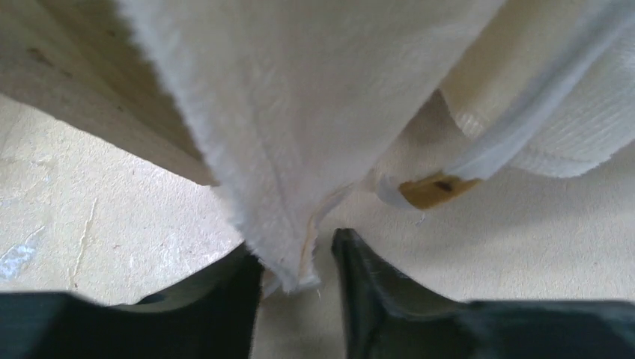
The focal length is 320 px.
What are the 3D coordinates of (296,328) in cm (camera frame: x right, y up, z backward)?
(-1.2, -6.6, -14.5)

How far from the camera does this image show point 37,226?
15.1 cm

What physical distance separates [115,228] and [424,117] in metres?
0.16

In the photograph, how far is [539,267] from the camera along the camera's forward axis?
0.15m

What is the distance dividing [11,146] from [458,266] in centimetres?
22.5

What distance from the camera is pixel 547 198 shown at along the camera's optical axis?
157 mm

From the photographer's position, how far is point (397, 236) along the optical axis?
153 millimetres

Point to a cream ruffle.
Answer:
(284, 188)

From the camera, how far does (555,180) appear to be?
0.16m

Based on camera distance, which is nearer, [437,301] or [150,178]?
[437,301]

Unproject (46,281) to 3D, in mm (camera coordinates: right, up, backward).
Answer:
(-127, -46, -147)

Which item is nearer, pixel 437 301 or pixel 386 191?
pixel 437 301

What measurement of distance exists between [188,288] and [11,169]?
143 mm

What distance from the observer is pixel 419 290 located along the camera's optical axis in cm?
8.3

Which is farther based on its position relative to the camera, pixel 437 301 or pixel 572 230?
pixel 572 230

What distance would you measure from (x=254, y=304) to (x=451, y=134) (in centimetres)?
12.1

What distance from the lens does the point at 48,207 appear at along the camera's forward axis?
0.500 feet

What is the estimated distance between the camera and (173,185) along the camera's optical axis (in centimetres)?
15.5
